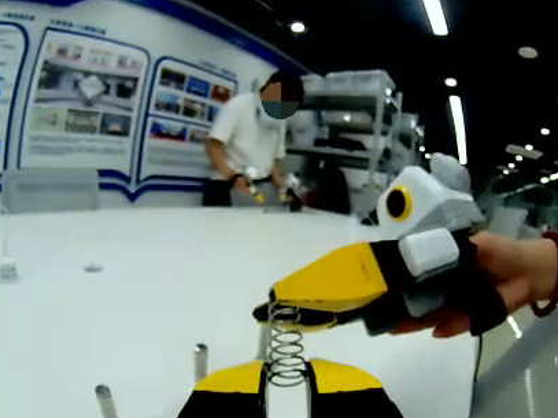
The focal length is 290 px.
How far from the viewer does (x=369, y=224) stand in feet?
5.172

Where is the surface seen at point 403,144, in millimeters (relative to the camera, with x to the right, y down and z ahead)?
(1702, -899, 3663)

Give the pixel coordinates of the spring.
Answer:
[287, 352]

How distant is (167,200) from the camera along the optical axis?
2.517 metres

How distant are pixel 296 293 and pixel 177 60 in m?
2.669

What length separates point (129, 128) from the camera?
205.4 cm

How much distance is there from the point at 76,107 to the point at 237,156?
131.4cm

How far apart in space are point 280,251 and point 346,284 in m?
0.672

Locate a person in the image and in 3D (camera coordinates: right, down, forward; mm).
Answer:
(258,143), at (-121, -389, 1684)

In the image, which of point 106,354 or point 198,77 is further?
point 198,77

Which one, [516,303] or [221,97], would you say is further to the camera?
[221,97]

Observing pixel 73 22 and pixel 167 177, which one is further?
pixel 167 177

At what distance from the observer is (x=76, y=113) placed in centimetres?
165.6

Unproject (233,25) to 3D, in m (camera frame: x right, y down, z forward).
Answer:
(-0.472, -1.940, 2.596)

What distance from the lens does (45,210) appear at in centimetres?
82.3

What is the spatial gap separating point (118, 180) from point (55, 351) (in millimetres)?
2176

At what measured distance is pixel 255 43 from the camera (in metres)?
2.897

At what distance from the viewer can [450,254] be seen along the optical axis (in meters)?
0.130

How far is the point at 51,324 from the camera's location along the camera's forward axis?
0.851ft
